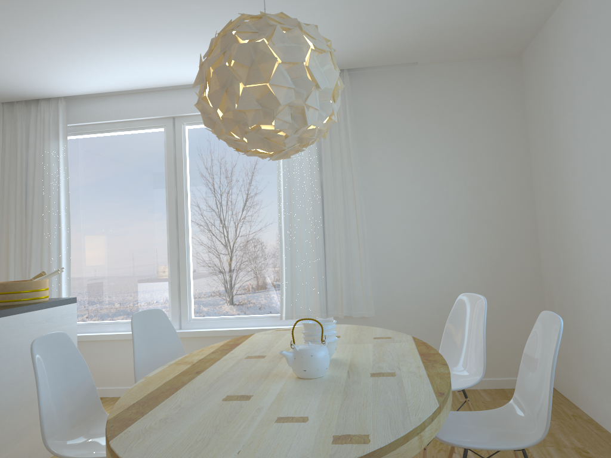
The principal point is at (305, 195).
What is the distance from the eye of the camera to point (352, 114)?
177 inches

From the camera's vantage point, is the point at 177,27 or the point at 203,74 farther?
the point at 177,27

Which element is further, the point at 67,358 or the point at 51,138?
the point at 51,138

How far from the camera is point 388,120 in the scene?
4525mm

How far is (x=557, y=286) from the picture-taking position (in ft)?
12.8

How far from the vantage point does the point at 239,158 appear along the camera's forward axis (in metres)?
4.76

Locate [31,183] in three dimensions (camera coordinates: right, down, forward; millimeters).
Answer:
(-2498, -112, 4811)

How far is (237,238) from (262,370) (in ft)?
8.75

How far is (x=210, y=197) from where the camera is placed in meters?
4.76

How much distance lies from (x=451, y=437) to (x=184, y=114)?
363 cm

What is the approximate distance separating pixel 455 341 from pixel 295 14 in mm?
2228

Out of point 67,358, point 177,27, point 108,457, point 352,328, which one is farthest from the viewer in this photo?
point 177,27

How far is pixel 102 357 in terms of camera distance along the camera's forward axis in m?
4.66

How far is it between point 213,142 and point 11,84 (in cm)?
174

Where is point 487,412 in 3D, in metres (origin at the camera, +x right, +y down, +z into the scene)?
(0.76, 0.91, 2.22)

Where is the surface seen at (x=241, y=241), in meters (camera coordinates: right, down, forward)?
(-0.57, 0.40, 4.69)

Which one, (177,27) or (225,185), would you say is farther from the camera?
(225,185)

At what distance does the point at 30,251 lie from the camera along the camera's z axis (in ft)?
15.5

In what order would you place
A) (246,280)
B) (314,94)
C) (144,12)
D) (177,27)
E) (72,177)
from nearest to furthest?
(314,94)
(144,12)
(177,27)
(246,280)
(72,177)

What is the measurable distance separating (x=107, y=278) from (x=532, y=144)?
12.7 feet

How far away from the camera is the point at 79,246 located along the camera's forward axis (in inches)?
192

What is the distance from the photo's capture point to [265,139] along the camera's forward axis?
213 cm

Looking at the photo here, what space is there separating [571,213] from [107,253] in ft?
12.6
